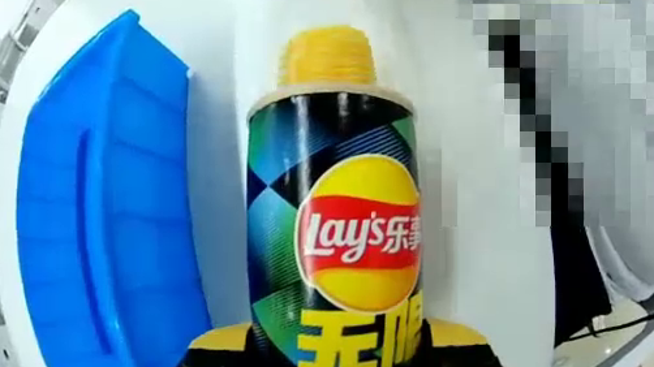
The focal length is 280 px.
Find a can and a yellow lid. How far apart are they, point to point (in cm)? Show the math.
Can: at (331, 185), depth ≈ 7.3 cm
Yellow lid: at (334, 52), depth ≈ 8.2 cm
Difference across the image ≈ 4.4 cm
Depth difference = 8.2 - 7.3 = 0.9 cm
Total distance = √(difference across the image² + depth difference²) = √(4.4² + 0.9²) = 4.5 cm
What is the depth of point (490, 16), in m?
0.14
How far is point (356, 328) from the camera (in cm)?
6.8
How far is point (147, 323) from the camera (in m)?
0.09
